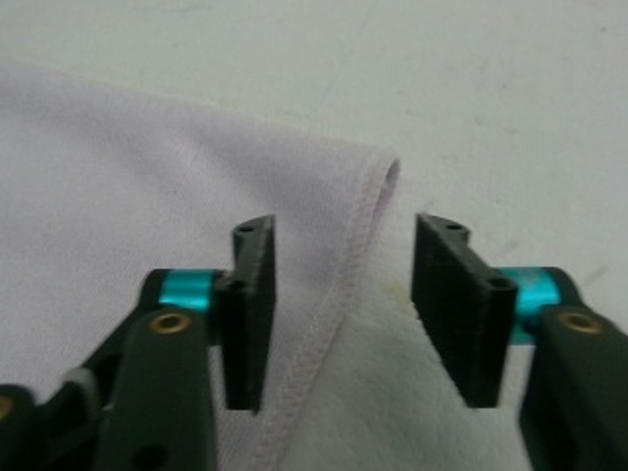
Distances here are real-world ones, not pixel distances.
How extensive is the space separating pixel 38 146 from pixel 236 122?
85mm

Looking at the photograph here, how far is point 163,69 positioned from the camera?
18.5 cm

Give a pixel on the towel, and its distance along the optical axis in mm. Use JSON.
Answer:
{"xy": [358, 256], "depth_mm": 118}

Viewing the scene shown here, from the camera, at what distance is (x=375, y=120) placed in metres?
0.16

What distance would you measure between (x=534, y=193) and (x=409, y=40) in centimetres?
8.9

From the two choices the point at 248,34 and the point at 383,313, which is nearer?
the point at 383,313

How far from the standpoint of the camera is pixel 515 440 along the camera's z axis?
10.1 cm

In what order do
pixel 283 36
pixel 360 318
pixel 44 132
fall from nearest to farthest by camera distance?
pixel 360 318 < pixel 44 132 < pixel 283 36

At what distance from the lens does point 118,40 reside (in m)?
0.20

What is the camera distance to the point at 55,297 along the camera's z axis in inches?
5.11

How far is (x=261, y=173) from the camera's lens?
0.440 ft

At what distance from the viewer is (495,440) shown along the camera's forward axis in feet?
0.33

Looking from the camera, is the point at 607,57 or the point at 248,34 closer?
the point at 607,57

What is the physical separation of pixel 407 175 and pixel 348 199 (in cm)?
3.5

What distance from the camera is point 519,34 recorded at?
0.591 feet

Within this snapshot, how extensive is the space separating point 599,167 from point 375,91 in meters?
0.08

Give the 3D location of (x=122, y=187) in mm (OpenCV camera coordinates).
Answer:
(-66, -17, 145)

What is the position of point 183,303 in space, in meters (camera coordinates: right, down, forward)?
(-0.023, 0.012, 0.075)
